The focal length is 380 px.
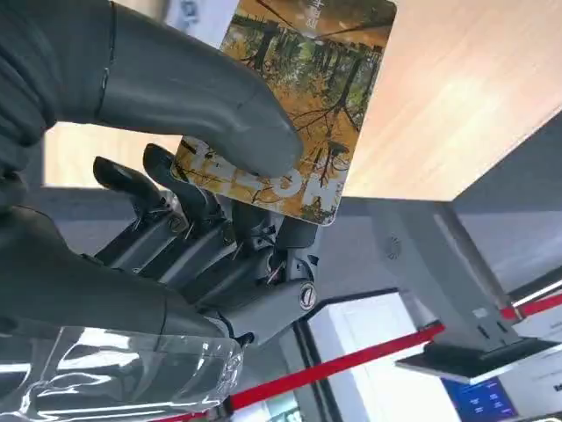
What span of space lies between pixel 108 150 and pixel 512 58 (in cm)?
43.0

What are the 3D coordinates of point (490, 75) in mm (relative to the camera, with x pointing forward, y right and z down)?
(423, 237, -153)

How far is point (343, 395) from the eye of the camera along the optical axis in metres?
3.376

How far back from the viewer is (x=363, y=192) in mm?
550

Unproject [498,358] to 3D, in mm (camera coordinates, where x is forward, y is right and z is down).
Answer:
(1152, 675, 457)

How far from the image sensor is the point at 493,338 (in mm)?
1223

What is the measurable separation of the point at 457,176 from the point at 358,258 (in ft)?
7.786

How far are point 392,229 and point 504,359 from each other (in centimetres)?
58.5

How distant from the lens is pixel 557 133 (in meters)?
2.296

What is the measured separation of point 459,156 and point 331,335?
3229 mm

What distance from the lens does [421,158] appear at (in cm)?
52.4

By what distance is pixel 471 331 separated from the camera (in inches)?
48.20

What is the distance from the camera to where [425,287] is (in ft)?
4.533

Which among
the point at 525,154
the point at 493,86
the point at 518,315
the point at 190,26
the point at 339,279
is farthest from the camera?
the point at 339,279

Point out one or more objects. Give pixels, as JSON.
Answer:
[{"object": "card", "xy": [301, 98]}]

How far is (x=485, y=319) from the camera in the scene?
127.6cm

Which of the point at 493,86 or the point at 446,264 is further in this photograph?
the point at 446,264

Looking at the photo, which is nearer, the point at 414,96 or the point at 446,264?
the point at 414,96
